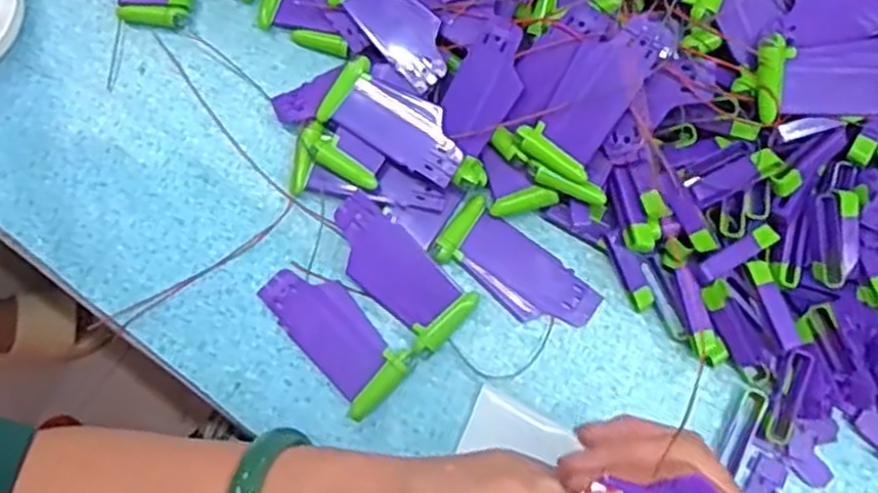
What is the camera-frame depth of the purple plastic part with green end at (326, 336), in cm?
41.6
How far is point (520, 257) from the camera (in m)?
0.416
